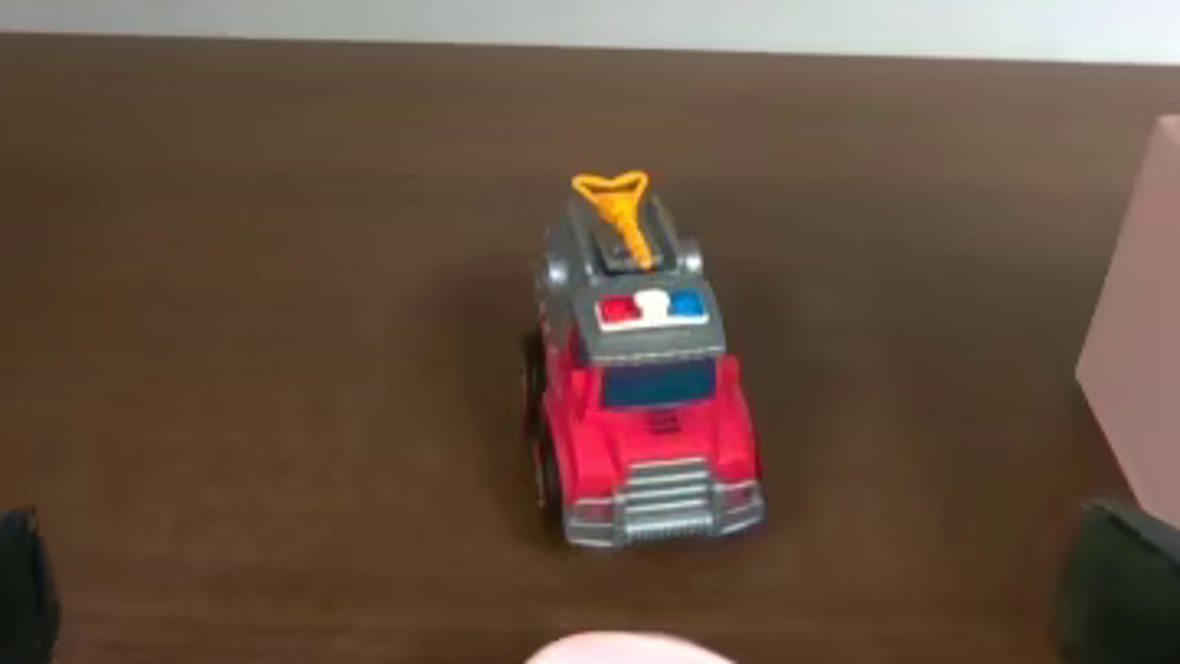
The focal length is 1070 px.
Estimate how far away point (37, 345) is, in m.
0.383
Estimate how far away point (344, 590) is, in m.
0.291
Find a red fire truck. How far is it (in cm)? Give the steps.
Pixel: (635, 407)
Edges: (603, 180), (656, 536)
Size in pixels = sqrt((656 - 603)^2 + (536 - 180)^2) = 360 px
Physical size: about 10.7 cm
Depth = focal length * physical size / size in pixels = 1070 * 10.7 / 360 = 31.8 cm
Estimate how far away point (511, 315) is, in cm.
40.0
